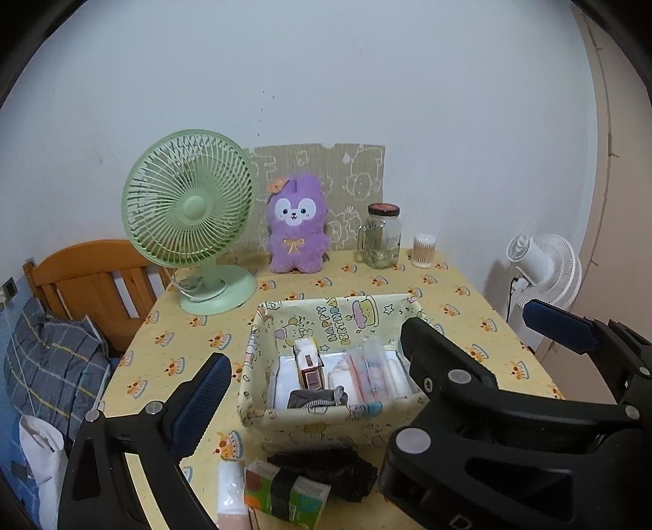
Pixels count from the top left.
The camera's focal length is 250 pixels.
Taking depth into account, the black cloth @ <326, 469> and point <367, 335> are 18.5 centimetres apart.
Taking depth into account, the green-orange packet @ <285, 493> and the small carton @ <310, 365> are 12.7 centimetres apart.
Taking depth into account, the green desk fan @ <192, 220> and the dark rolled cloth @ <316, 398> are 28.2 centimetres apart.
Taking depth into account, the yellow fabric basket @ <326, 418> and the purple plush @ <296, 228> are 42.1 centimetres apart.
